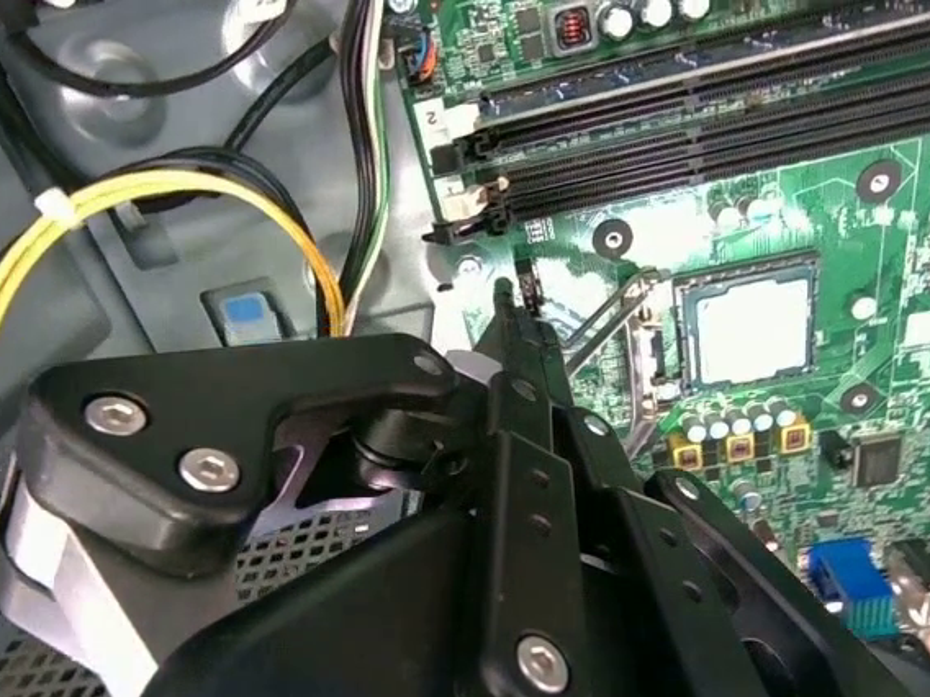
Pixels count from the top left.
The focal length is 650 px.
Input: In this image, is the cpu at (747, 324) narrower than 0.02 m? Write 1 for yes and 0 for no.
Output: 0
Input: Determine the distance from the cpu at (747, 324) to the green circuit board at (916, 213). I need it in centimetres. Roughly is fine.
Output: About 6 cm.
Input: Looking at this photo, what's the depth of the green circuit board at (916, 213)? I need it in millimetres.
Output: About 186 mm.
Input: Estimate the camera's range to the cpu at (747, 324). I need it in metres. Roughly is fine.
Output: About 0.20 m.
